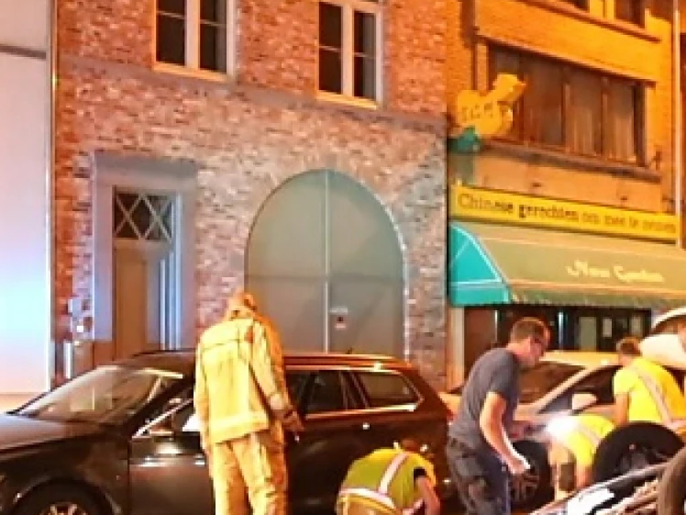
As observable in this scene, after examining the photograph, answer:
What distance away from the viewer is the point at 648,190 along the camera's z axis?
22.0m

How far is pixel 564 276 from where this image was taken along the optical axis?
18.8 meters

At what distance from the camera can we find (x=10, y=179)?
47.5 feet

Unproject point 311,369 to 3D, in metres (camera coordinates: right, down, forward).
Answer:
(-0.23, 0.83, 10.07)

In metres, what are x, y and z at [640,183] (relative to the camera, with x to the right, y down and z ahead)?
(4.93, -1.25, 21.87)

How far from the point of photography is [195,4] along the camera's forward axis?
16257 mm

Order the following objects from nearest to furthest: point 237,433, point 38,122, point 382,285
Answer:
point 237,433 → point 38,122 → point 382,285

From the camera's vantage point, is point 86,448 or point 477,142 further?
point 477,142

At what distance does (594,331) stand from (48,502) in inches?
528

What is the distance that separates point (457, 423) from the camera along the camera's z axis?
7.77 metres

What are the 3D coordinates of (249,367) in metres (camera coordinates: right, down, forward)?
(-0.56, 0.67, 8.31)

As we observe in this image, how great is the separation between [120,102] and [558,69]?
809 cm

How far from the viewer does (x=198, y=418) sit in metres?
8.70

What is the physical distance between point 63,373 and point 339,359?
523 cm

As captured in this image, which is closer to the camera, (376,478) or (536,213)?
(376,478)

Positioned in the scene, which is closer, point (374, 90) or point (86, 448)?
point (86, 448)

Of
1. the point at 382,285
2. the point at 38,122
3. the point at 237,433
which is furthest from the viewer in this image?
the point at 382,285

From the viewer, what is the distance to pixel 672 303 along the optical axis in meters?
20.8

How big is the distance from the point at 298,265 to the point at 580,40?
684 centimetres

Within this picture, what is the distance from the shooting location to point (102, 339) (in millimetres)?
15100

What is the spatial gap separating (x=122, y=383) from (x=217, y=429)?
1.73 meters

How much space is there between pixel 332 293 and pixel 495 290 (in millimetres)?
2176

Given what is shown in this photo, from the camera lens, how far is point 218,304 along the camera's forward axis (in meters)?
16.1
